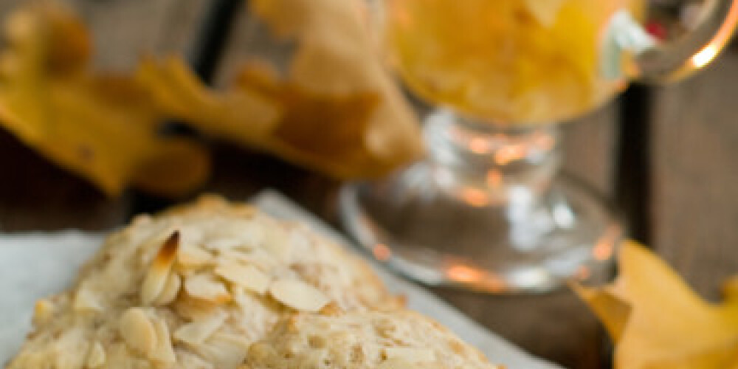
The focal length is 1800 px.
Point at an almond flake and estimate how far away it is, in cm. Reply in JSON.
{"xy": [160, 269], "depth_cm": 35.7}
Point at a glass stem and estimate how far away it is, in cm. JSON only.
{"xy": [492, 159], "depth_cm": 45.9}
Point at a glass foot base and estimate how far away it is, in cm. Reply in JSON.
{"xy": [484, 232], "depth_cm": 45.0}
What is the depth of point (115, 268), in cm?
36.6
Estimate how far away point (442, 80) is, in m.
0.428
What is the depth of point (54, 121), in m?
0.444
